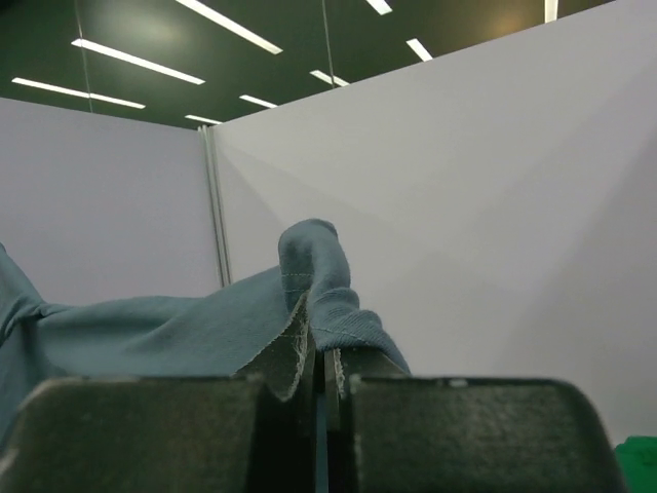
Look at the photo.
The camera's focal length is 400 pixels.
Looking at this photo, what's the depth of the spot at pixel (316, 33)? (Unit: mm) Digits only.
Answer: 2808
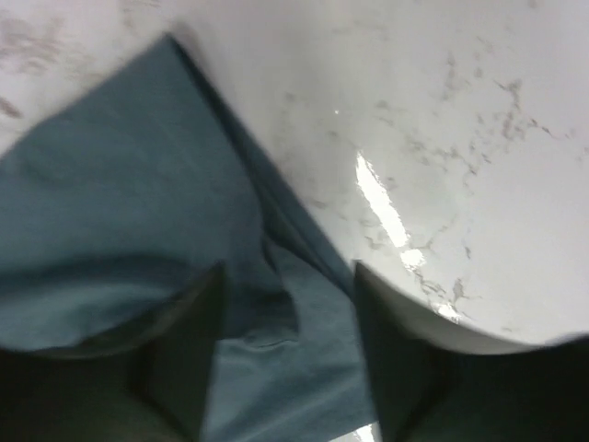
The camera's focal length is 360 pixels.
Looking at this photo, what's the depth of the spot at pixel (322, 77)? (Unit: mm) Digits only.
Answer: 149
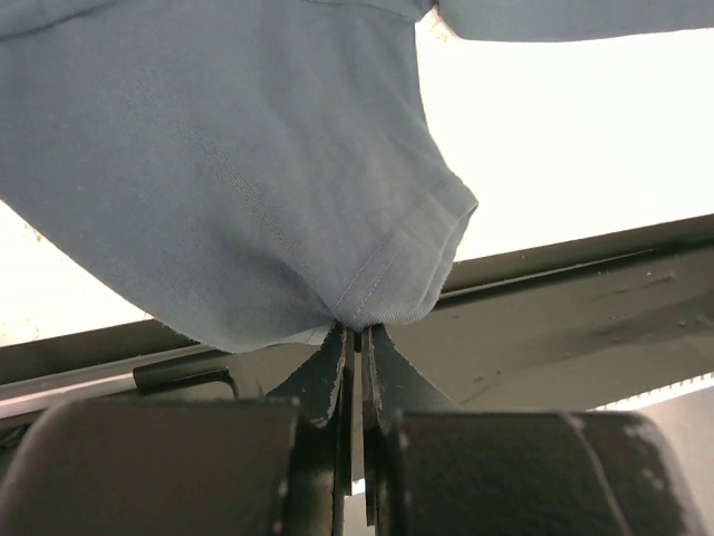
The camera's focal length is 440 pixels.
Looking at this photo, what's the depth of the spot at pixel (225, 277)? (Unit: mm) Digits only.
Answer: 199
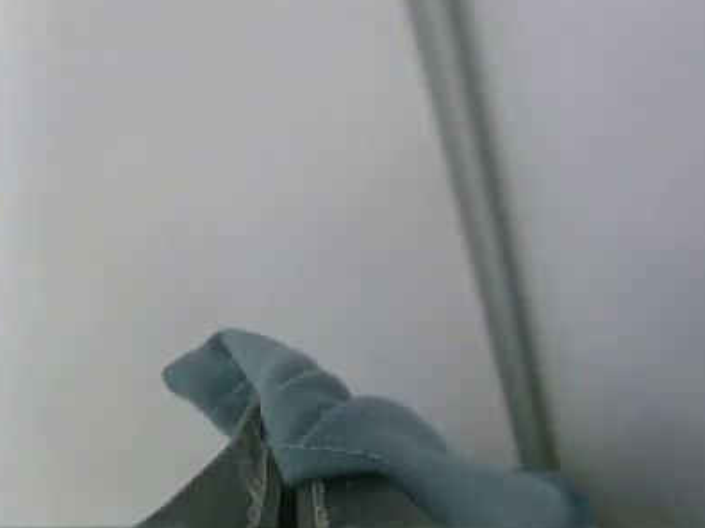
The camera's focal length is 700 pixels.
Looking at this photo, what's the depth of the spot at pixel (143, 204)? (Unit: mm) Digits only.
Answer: 384
